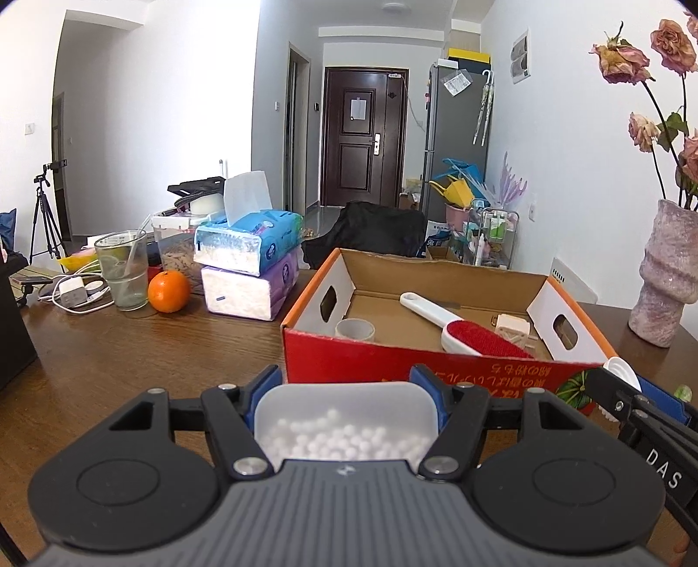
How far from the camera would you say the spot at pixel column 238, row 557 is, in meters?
Depth: 0.03 meters.
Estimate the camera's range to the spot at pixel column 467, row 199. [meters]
Roughly 2.31 meters.
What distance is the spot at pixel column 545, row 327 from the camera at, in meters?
Depth: 0.38 meters.
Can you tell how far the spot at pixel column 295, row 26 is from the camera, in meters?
It's about 2.62 meters away.
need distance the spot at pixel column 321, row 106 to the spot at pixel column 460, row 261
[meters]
I'd say 3.21 meters.
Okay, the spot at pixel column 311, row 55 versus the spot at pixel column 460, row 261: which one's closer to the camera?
The nearer one is the spot at pixel column 460, row 261.
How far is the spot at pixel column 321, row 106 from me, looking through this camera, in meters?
Its depth is about 3.98 meters.
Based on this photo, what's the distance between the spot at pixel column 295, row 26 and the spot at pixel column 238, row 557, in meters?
Somewhere around 3.92 meters.
